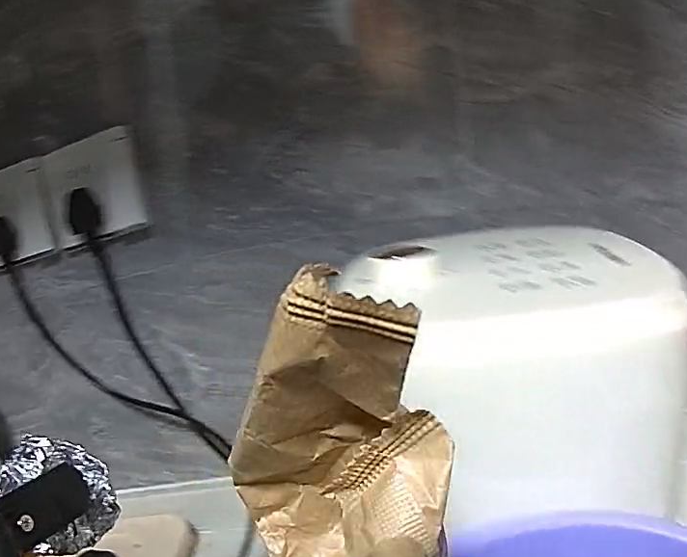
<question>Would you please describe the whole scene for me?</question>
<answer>A crumpled brown paper packet stands in front of a rounded white appliance, against a grey, marbled-looking wall. On the left, two black plugs with cables are in white wall sockets, and below them is some crumpled silver foil with a black object in front of it. Part of a smooth purple object with a curved edge shows at the bottom right.</answer>
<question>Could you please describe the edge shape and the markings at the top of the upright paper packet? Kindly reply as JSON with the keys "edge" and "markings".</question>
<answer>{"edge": "zigzag", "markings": "dark horizontal lines"}</answer>
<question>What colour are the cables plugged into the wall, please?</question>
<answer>They are black.</answer>
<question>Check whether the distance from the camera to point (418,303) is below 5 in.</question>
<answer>no</answer>
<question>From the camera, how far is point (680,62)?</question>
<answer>16.4 in</answer>
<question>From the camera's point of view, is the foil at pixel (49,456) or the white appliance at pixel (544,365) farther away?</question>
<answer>the white appliance</answer>
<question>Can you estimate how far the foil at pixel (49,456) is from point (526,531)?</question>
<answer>8.1 in</answer>
